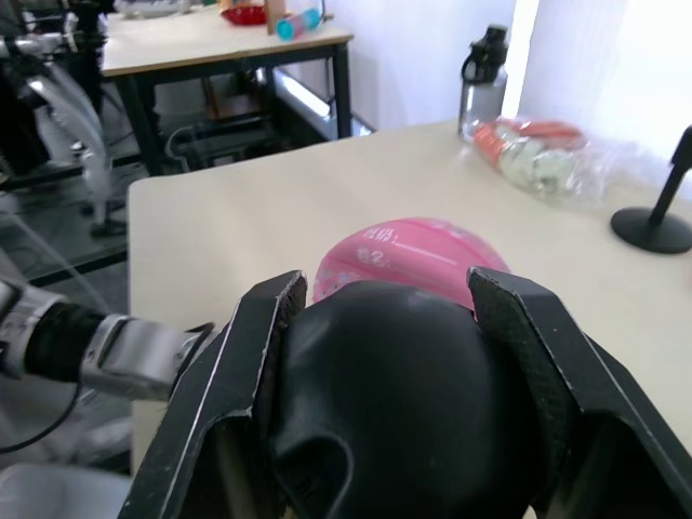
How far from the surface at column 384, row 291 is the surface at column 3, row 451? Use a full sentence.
The real-world distance between the surface at column 3, row 451 and the surface at column 384, row 291 is approximately 19.8 in.
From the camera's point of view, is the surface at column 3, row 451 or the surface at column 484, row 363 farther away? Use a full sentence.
Of the surface at column 484, row 363 and the surface at column 3, row 451, the one with the larger depth is the surface at column 3, row 451.
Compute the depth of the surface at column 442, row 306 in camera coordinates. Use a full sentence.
The depth of the surface at column 442, row 306 is 3.0 in.
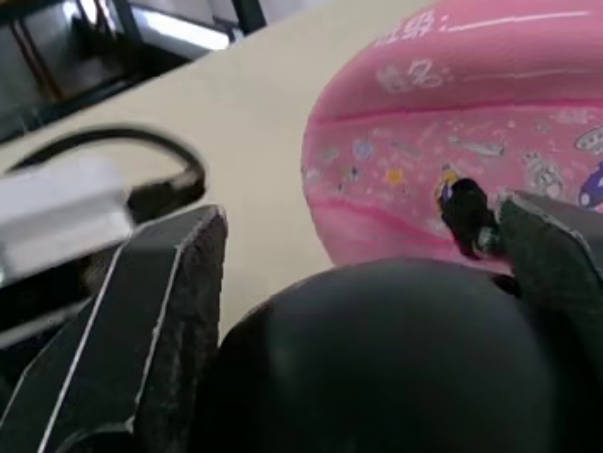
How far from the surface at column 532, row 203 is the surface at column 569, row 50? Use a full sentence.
The real-world distance between the surface at column 569, row 50 and the surface at column 532, row 203 is approximately 6.8 in.
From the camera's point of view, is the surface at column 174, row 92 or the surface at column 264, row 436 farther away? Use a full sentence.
Of the surface at column 264, row 436 and the surface at column 174, row 92, the one with the larger depth is the surface at column 174, row 92.
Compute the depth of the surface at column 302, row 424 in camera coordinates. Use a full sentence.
The depth of the surface at column 302, row 424 is 2.6 in.
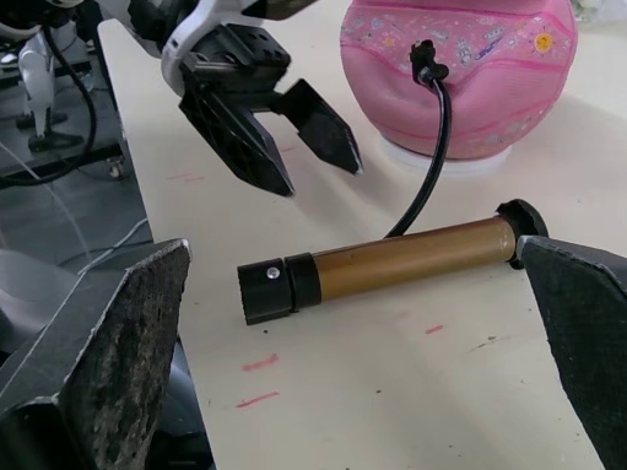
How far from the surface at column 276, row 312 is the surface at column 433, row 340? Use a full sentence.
The real-world distance between the surface at column 433, row 340 and the surface at column 276, row 312 is approximately 3.6 in.
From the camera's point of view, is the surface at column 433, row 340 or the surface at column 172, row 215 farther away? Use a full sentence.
Of the surface at column 172, row 215 and the surface at column 433, row 340, the one with the larger depth is the surface at column 172, row 215.
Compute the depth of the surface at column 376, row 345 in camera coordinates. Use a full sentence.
The depth of the surface at column 376, row 345 is 10.9 in.
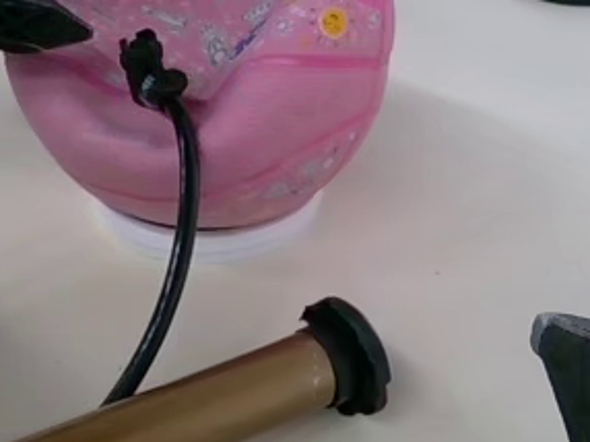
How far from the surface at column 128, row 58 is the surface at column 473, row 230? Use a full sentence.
The real-world distance between the surface at column 473, row 230 and the surface at column 128, row 58 is approximately 7.2 in.
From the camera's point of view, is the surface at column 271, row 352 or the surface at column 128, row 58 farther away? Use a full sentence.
Of the surface at column 128, row 58 and the surface at column 271, row 352, the one with the larger depth is the surface at column 128, row 58.
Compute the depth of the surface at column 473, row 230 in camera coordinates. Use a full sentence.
The depth of the surface at column 473, row 230 is 15.9 in.
